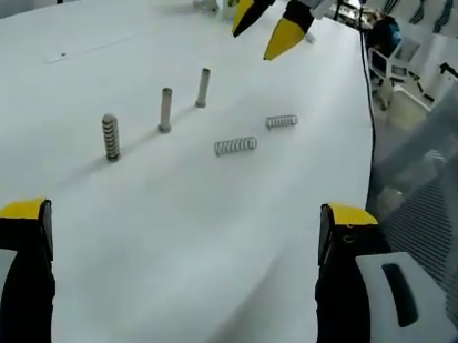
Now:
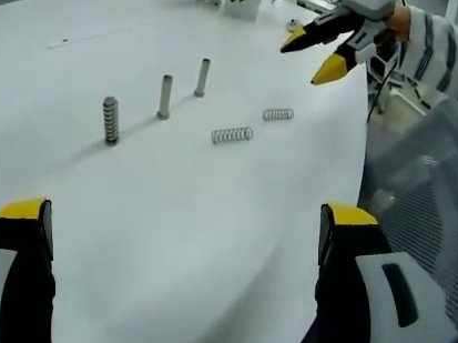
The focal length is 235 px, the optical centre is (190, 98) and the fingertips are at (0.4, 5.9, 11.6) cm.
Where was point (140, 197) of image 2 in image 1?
[143, 213]
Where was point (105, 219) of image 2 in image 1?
[108, 235]
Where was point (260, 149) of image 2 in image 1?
[264, 159]
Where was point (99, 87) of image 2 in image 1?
[98, 101]
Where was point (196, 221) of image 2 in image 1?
[200, 235]
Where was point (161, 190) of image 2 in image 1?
[164, 205]
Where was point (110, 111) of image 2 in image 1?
[109, 128]
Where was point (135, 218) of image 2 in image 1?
[139, 234]
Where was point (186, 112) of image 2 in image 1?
[188, 124]
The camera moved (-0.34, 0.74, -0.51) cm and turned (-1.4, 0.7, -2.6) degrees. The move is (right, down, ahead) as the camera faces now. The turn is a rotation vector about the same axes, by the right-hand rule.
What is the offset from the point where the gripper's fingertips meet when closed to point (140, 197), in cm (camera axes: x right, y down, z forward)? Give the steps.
In image 1: (143, 213)
Lens distortion: too large to triangulate
Depth: about 20.2 cm
Right of the camera: about -4.6 cm
Down from the camera: about 9.2 cm
From the fingertips = (right, down, depth) - fingertips = (-4.6, 9.2, 20.2) - (0.4, 5.9, 11.6) = (-5.0, 3.3, 8.6) cm
Between the fingers? no
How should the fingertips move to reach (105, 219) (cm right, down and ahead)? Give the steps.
In image 1: (108, 235)
Lens distortion: too large to triangulate
Depth: about 17.5 cm
Right of the camera: about -7.3 cm
Down from the camera: about 10.4 cm
From the fingertips = (right, down, depth) - fingertips = (-7.3, 10.4, 17.5) - (0.4, 5.9, 11.6) = (-7.7, 4.5, 5.9) cm
Between the fingers? no
